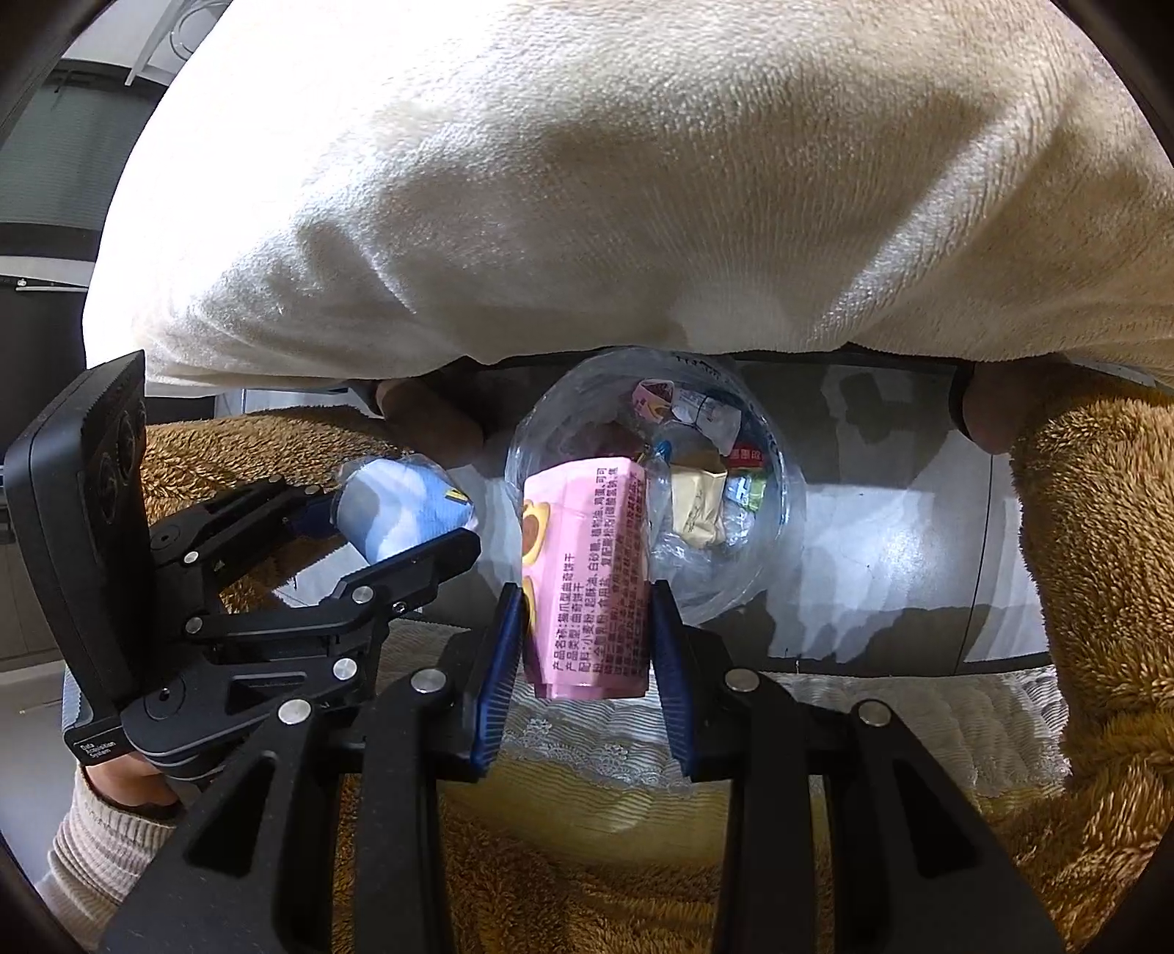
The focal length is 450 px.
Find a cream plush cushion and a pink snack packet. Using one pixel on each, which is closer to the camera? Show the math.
Cream plush cushion: at (624, 184), depth ≈ 8.0 cm
Pink snack packet: at (588, 573), depth ≈ 10.6 cm
Compare the depths: 8.0 < 10.6
Closer: cream plush cushion
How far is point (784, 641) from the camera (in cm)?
46.5
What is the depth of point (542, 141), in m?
0.070
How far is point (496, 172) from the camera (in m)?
0.079
